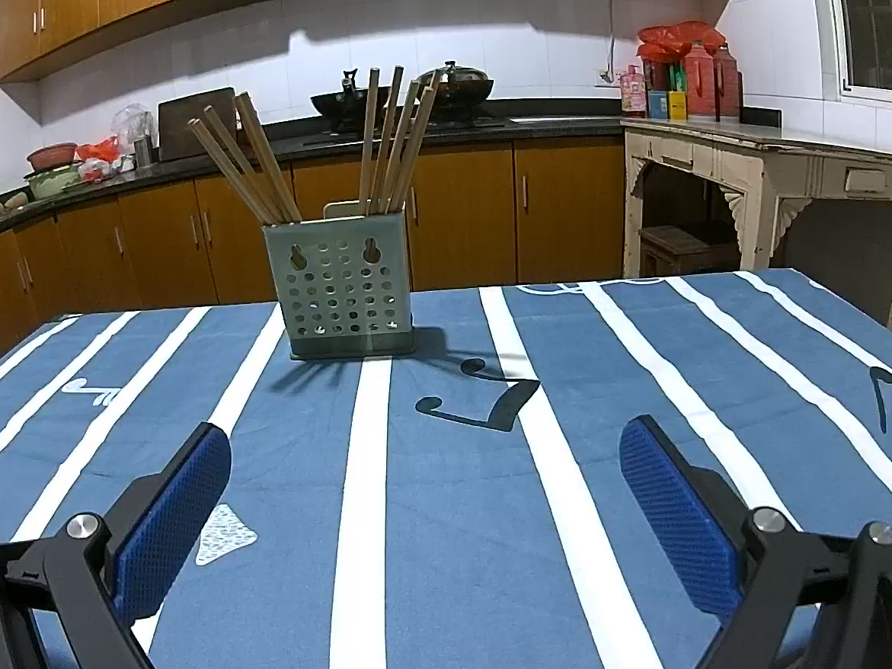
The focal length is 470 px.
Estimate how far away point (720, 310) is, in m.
0.49
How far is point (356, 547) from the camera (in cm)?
24.6
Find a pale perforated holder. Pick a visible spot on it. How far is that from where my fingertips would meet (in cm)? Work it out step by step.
Where the fingertips would meet: at (430, 418), depth ≈ 12.9 cm
Pale perforated holder: at (340, 270), depth ≈ 42.8 cm
Ahead = object depth - fingertip depth = 42.8 - 12.9 = 29.9 cm
Right of the fingertips ≈ -8.0 cm
Down from the fingertips ≈ -5.3 cm
Total distance = √(ahead² + right² + down²) = √(29.9² + (-8.0)² + (-5.3)²) = 31.4 cm
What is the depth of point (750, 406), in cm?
31.8
